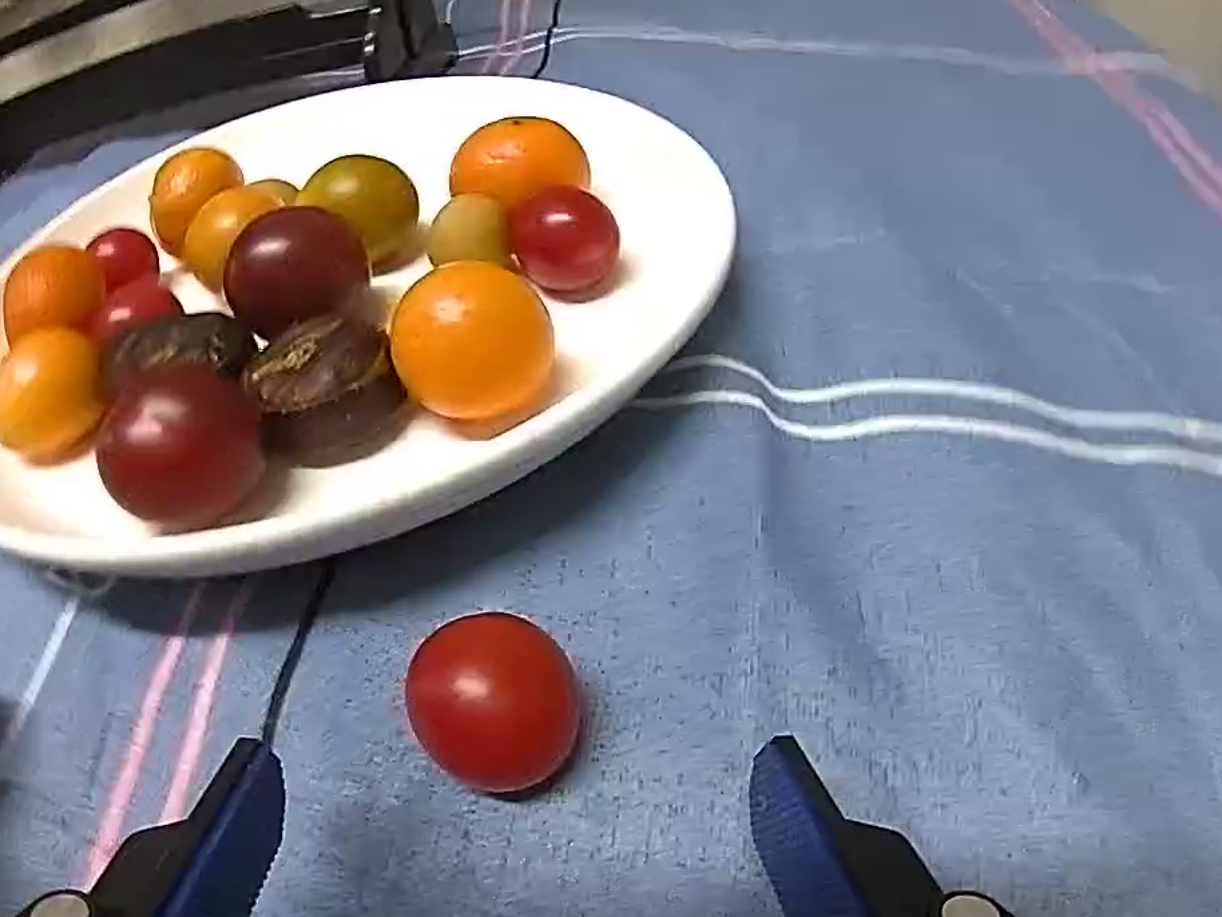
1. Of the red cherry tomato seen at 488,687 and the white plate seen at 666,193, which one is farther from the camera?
white plate
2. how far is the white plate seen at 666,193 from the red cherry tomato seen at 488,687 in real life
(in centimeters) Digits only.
17.5
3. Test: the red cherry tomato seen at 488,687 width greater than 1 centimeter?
Yep.
